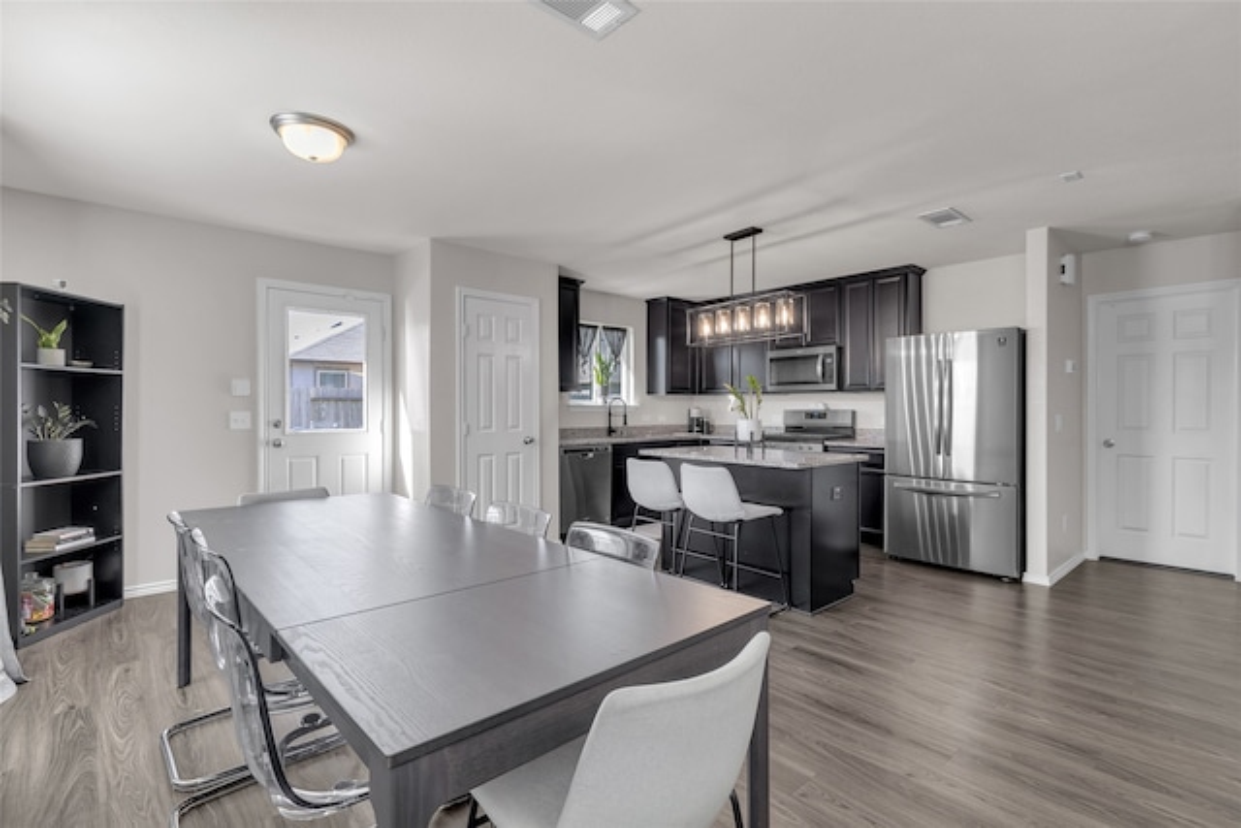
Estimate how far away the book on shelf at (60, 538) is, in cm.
330.0
